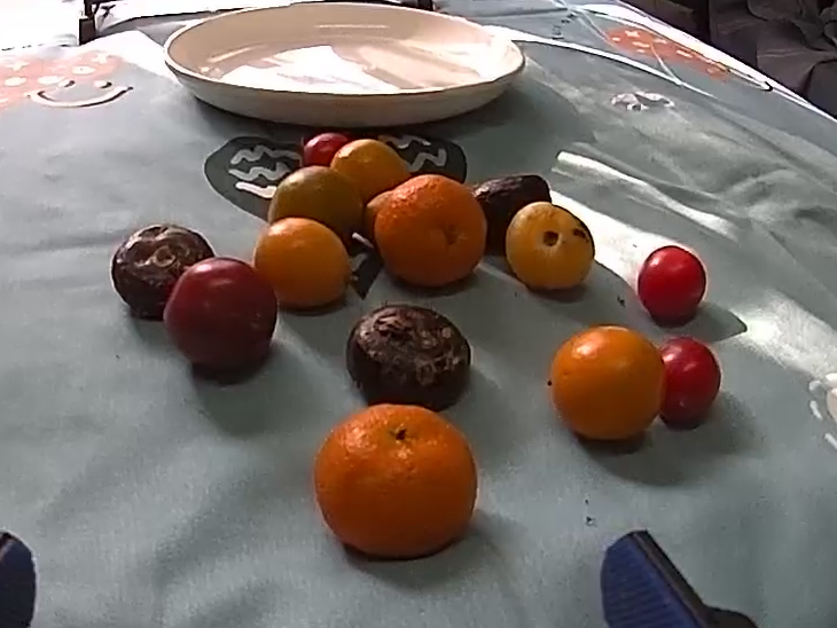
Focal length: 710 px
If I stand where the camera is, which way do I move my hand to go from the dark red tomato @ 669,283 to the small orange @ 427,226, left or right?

left

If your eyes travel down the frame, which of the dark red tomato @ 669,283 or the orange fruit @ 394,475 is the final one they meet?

the orange fruit

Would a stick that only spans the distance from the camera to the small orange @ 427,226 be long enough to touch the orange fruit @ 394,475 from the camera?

yes

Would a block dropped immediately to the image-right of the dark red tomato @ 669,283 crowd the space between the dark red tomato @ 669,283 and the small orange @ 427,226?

no

